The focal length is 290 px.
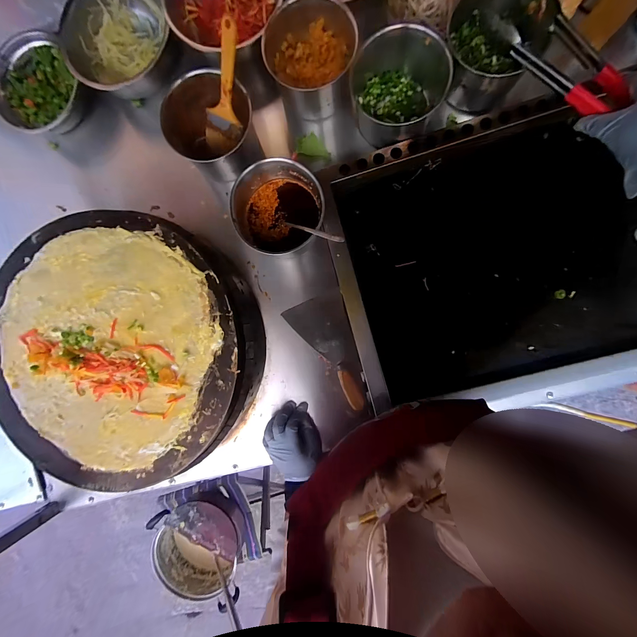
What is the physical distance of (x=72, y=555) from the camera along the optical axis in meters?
1.690

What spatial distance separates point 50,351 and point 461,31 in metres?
0.835

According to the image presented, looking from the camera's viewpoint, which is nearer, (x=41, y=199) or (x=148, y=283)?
(x=148, y=283)

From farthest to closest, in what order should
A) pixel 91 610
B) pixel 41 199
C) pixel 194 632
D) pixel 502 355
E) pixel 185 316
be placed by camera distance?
pixel 91 610 > pixel 194 632 > pixel 41 199 > pixel 502 355 > pixel 185 316

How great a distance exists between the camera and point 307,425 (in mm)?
512

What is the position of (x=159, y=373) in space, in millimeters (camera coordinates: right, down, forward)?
(-248, 85, 444)

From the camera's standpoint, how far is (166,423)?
0.449 meters

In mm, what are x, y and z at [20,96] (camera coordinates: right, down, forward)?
(-551, -411, 528)

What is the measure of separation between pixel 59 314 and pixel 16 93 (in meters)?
0.436

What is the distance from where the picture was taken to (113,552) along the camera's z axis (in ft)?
5.417

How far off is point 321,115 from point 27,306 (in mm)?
607

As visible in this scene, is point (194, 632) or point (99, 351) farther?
point (194, 632)

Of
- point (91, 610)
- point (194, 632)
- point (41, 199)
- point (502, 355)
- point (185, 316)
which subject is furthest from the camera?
point (91, 610)

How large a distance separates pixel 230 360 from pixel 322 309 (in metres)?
0.184

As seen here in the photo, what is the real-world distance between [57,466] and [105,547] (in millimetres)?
1805

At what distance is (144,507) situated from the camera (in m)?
1.672

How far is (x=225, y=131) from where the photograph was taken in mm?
495

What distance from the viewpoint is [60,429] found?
0.473m

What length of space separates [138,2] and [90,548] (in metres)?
2.485

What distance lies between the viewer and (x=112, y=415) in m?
0.461

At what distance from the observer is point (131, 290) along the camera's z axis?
1.467 feet

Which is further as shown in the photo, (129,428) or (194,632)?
(194,632)

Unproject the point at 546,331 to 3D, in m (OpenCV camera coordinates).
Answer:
(0.390, 0.022, 0.488)
